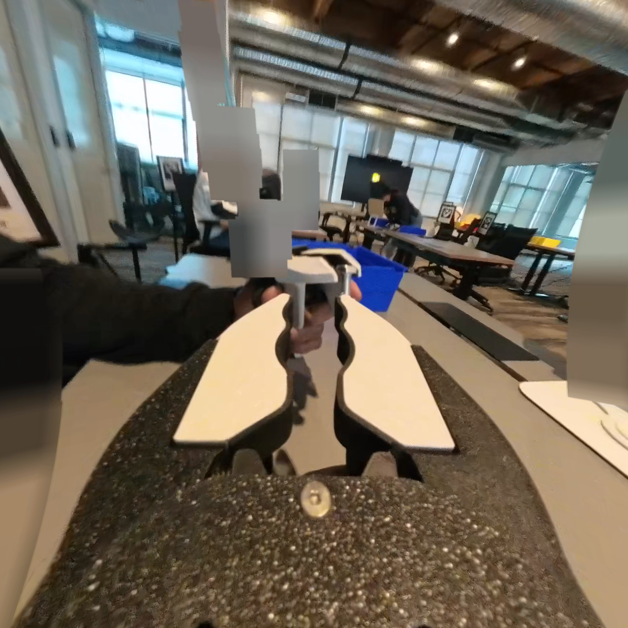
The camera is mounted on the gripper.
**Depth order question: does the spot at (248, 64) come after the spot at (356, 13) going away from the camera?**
yep

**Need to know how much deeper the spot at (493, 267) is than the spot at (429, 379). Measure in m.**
2.74

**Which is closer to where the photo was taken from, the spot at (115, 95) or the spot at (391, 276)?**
spot at (391, 276)

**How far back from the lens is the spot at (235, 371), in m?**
0.08

